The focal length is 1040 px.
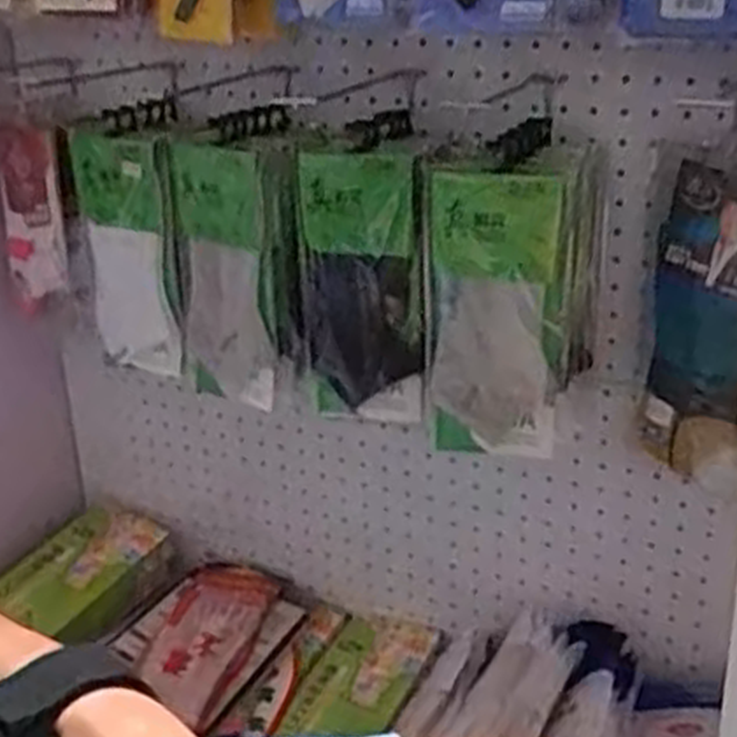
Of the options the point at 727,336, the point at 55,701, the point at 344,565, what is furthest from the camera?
the point at 344,565

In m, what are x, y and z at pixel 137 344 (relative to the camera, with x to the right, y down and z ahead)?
(-0.232, -0.024, 1.046)

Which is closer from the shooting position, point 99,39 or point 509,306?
point 509,306

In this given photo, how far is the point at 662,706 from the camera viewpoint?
998 millimetres

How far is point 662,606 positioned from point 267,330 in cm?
46.5

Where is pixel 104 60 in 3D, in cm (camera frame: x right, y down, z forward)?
(-27.1, -31.6, 106.5)

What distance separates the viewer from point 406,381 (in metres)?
0.894

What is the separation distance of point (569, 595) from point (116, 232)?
0.577 meters

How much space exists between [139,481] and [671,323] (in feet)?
2.326

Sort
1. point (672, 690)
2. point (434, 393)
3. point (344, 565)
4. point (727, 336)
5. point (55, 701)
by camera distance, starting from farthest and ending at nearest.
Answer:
point (344, 565)
point (672, 690)
point (434, 393)
point (727, 336)
point (55, 701)

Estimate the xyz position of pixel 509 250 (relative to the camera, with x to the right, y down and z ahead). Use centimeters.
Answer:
(10.9, -9.2, 79.9)

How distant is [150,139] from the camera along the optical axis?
0.957 meters

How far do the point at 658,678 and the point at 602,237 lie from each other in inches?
18.04

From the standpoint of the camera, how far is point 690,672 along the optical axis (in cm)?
101.9

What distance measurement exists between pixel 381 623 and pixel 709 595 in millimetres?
364

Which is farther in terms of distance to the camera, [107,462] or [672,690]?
[107,462]

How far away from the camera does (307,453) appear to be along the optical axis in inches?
44.85

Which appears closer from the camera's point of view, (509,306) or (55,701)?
(55,701)

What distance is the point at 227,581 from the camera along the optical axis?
3.919 ft

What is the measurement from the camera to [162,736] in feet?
1.062

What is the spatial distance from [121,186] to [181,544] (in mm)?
458

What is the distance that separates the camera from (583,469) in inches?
38.61

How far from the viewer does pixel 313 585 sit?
1.193m
